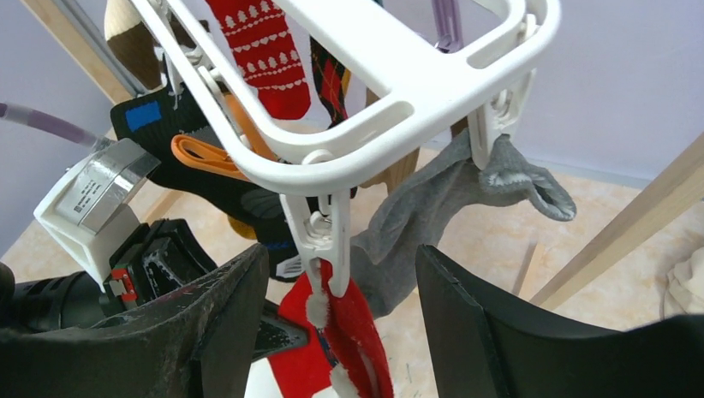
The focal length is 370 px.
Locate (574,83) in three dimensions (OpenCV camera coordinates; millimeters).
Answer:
(310, -161, 511)

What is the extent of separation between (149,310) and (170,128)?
16.5cm

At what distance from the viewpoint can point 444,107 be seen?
118mm

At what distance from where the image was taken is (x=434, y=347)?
0.392ft

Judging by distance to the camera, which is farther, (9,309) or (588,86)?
(588,86)

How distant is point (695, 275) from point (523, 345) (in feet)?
1.846

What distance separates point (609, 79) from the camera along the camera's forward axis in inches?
19.18

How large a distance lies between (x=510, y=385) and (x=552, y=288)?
307mm

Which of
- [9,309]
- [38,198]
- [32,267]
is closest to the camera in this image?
[9,309]

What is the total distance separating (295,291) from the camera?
0.810ft

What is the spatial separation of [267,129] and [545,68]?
50.9cm

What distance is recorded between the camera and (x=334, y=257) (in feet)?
0.491

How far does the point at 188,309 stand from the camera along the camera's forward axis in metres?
0.082

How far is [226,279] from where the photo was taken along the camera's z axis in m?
0.103

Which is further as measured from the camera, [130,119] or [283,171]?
[130,119]

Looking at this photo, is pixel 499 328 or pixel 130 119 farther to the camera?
pixel 130 119

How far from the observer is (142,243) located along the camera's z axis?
21.6cm

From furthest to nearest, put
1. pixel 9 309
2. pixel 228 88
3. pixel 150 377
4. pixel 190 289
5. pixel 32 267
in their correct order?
pixel 32 267, pixel 9 309, pixel 228 88, pixel 190 289, pixel 150 377

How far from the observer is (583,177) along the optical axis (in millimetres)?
603

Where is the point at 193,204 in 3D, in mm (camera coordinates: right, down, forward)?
(-283, 11, 663)

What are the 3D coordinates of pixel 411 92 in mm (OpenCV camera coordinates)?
(19, -35, 120)

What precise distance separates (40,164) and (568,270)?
903mm

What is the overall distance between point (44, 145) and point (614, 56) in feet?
3.189
